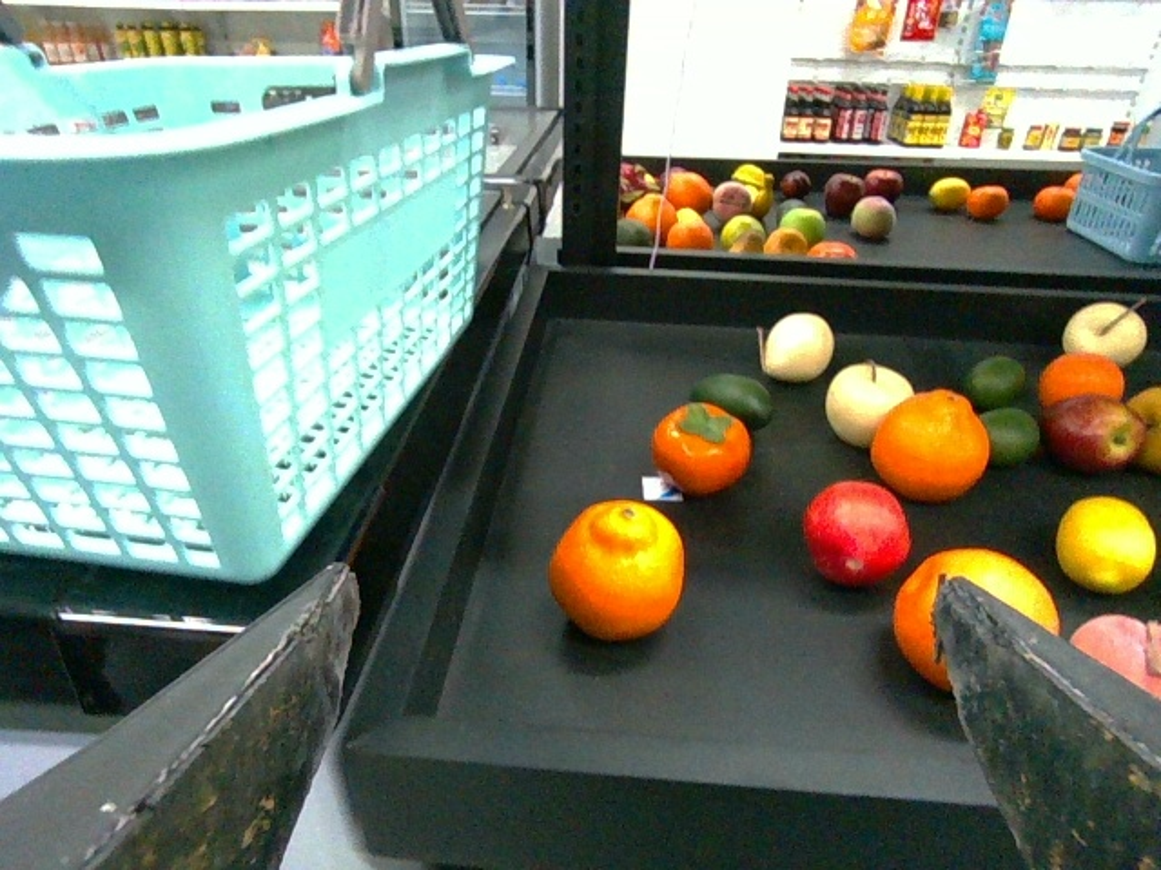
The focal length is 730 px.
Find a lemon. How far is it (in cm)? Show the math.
Pixel: (1105, 541)
Opposite edges: (1105, 497), (1105, 593)
Span in the image = 593 - 497 = 96 px
Real span ≈ 7.9 cm
Distance from the camera = focal length × real span / span in the image = 730 × 7.9 / 96 = 60.1 cm
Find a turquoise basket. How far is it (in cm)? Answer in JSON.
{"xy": [220, 292], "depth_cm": 23.8}
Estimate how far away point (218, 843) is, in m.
0.070
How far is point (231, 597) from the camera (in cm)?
31.1
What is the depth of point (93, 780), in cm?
6.2
